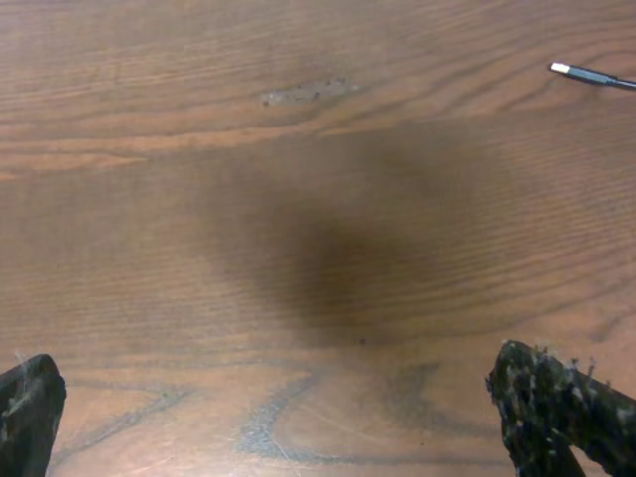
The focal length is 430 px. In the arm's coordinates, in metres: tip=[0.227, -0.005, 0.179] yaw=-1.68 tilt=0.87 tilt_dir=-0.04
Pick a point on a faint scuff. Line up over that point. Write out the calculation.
Faint scuff: at (306, 92)
Where the gripper would land: (289, 422)
Gap right in the picture ≈ 0.019 m
Gap up in the picture ≈ 0.254 m
Picture right, in the arm's axes = (cos(yaw), sin(yaw)) = (cos(-1.68), sin(-1.68)) = (-0.109, -0.994)
Picture up, in the arm's axes = (-sin(yaw), cos(yaw)) = (0.994, -0.109)
Move = gap right · picture right + gap up · picture up = 0.019 · (-0.109, -0.994) + 0.254 · (0.994, -0.109) = (0.250, -0.047) m
New position = tip + move = (0.227, -0.005) + (0.250, -0.047) = (0.477, -0.052) m
Length of the move = √(0.250² + (-0.047)²) = 0.254 m
Lined up before the move (within 0.02 m)? 0.254 ≥ 0.02, so no
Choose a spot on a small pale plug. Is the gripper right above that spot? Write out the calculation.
Small pale plug: at (562, 66)
Where the gripper would land: (289, 422)
Gap right in the picture ≈ 0.223 m
Gap up in the picture ≈ 0.261 m
Picture right, in the arm's axes = (cos(yaw), sin(yaw)) = (cos(-1.68), sin(-1.68)) = (-0.109, -0.994)
Picture up, in the arm's axes = (-sin(yaw), cos(yaw)) = (0.994, -0.109)
Move = gap right · picture right + gap up · picture up = 0.223 · (-0.109, -0.994) + 0.261 · (0.994, -0.109) = (0.235, -0.250) m
New position = tip + move = (0.227, -0.005) + (0.235, -0.250) = (0.462, -0.255) m
Length of the move = √(0.235² + (-0.250)²) = 0.343 m
Lined up (within 0.02 m)? 0.343 ≥ 0.02, so no
